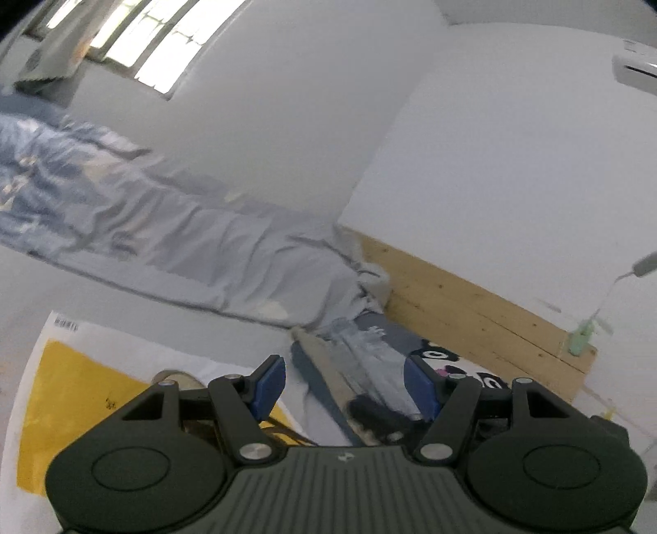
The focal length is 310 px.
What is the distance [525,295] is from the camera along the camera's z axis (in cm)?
103.4

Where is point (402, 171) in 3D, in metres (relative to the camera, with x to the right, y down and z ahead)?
(0.315, -0.639, 1.587)

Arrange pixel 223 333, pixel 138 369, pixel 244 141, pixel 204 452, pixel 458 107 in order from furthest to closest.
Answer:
pixel 458 107
pixel 244 141
pixel 223 333
pixel 138 369
pixel 204 452

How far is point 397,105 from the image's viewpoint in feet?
5.631

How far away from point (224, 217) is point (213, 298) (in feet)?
1.202

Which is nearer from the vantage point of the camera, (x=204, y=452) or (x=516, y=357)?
(x=204, y=452)

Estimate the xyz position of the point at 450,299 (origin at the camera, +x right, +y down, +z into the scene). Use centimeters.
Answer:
(41.9, 4.6, 117.4)

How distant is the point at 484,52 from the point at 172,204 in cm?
203.0

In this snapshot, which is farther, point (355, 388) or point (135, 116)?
point (135, 116)

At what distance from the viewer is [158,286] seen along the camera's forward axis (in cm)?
60.0

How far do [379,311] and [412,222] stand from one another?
0.542 m

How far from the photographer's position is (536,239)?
105.6cm

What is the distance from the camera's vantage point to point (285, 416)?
380mm

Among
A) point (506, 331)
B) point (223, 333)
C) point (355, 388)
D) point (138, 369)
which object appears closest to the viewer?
point (138, 369)

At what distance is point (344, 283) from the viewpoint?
1.121 meters

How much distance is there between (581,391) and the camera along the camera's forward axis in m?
0.785

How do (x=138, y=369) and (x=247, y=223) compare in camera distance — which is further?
(x=247, y=223)

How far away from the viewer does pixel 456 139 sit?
1416 millimetres

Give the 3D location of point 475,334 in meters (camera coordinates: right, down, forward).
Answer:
(0.484, 0.174, 1.065)

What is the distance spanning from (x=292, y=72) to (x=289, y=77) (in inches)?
1.47

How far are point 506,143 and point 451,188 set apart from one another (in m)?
0.380

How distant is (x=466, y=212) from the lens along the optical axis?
1287mm

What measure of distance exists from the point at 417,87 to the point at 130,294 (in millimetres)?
2030
